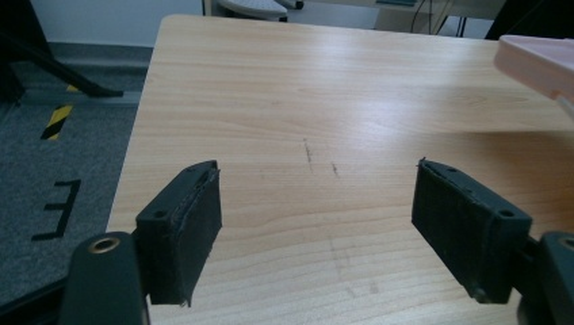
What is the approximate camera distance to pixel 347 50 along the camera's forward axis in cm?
42.3

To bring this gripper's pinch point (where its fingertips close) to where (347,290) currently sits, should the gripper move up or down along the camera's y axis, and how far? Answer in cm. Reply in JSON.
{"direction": "down", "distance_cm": 7.3}

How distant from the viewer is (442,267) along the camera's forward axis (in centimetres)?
20.5

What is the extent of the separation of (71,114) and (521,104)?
1350 mm

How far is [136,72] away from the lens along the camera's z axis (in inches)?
52.35

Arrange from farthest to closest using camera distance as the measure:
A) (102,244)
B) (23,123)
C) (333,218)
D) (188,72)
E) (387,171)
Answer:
(23,123), (188,72), (387,171), (333,218), (102,244)

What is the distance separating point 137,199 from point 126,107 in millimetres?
1129

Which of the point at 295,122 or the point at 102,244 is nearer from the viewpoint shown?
the point at 102,244

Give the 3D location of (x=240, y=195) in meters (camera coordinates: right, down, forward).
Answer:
(-0.036, 0.025, 0.225)

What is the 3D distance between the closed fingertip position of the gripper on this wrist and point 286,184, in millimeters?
124

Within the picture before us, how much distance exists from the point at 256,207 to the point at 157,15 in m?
1.32

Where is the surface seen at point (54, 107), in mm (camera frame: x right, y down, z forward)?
(-898, -213, 1125)

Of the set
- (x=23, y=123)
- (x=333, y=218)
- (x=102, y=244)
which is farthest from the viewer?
(x=23, y=123)

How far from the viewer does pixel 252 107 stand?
30.0 cm

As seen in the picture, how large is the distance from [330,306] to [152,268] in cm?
13.8

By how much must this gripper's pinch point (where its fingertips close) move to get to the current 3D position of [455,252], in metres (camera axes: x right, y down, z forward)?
(0.037, 0.017, -0.033)

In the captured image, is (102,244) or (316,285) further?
(316,285)

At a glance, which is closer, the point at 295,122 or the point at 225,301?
the point at 225,301

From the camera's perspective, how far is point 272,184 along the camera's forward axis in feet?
0.77

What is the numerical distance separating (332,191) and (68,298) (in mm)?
203

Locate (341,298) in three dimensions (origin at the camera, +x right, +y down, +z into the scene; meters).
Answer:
(0.034, 0.084, 0.182)

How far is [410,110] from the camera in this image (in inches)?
13.36

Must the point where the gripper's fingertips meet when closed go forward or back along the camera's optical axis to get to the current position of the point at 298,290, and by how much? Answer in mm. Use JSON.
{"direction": "forward", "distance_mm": 68}

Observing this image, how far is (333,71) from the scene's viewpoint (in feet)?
1.23

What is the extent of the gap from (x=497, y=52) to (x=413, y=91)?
128 millimetres

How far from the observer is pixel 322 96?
33.0 centimetres

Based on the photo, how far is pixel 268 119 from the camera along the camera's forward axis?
0.950 feet
